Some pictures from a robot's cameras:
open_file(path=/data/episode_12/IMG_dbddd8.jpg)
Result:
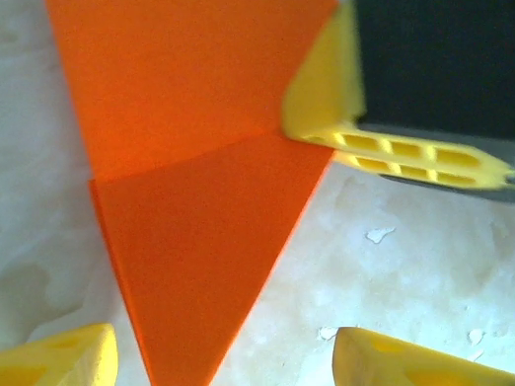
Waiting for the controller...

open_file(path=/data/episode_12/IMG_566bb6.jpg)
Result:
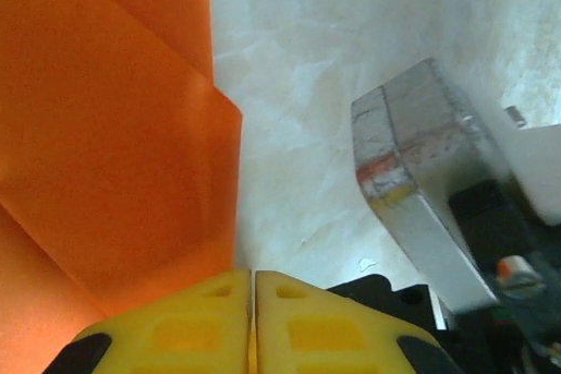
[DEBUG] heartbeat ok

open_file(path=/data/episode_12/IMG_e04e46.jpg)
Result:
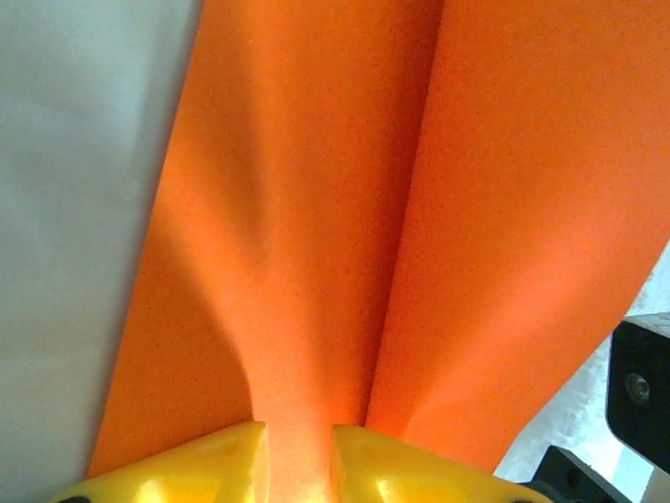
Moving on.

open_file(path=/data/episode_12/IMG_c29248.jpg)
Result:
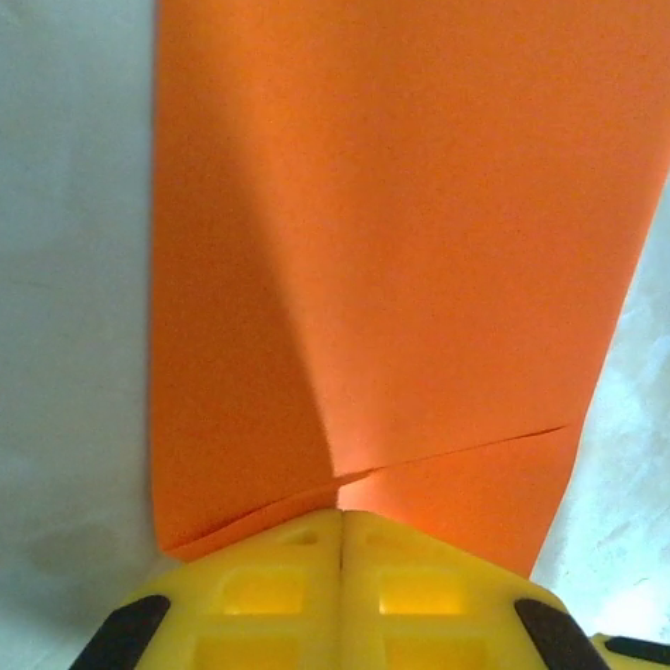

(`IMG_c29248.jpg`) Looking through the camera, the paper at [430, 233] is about 86 mm away.
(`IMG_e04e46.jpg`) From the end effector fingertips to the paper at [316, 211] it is 44 mm.
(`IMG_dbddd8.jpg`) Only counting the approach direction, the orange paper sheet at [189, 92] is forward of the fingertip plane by 72 mm.
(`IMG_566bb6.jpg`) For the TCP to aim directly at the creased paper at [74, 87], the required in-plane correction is 35 mm to the left and 44 mm up.
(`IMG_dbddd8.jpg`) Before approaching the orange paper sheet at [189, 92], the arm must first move 13 mm to the left and 47 mm up.
